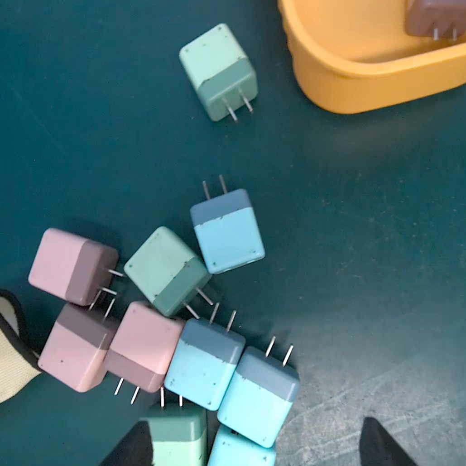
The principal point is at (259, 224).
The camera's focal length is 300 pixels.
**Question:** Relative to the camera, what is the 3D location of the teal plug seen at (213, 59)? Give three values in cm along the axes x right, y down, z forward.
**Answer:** [-2.9, -12.0, 21.1]

